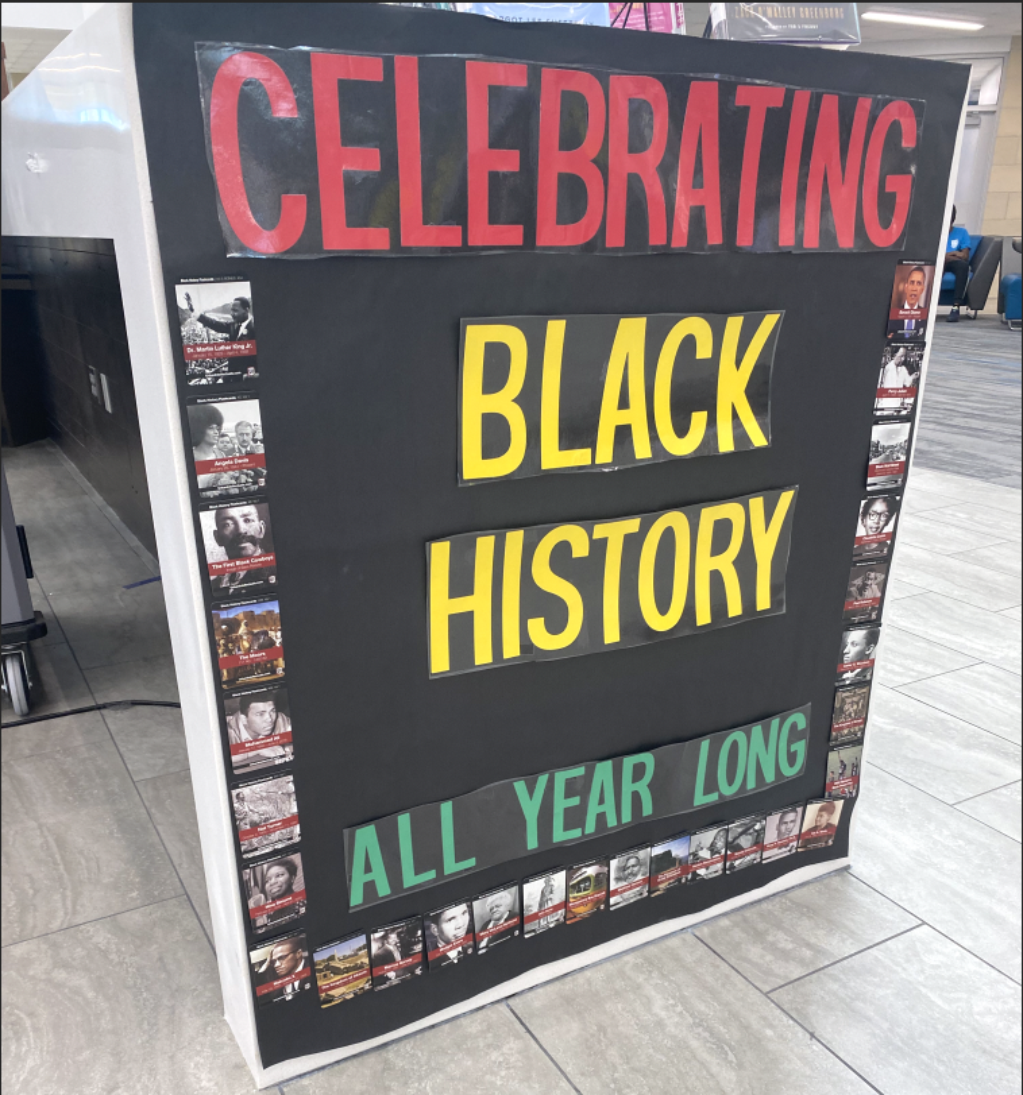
I'm wondering how far the yellow 'history' lettering located at x=606, y=581 is from the angela davis card located at x=227, y=445. Give it in meters. Digits only.
0.52
Depth-wise, which is further back, the angela davis card located at x=227, y=445 or the yellow 'history' lettering located at x=606, y=581?
yellow 'history' lettering
Are the camera and the spot at pixel x=97, y=936 separated by more than 4 metres? Yes or no?
no
the spot at pixel x=849, y=78 further than 0.7 metres from cam
Yes or no?
yes
Estimate the camera's range to the spot at pixel x=209, y=696. Give it in meters. Digits only.
1.60
distance camera the spot at pixel x=639, y=349
Give it in meters. Digits only.
1.71
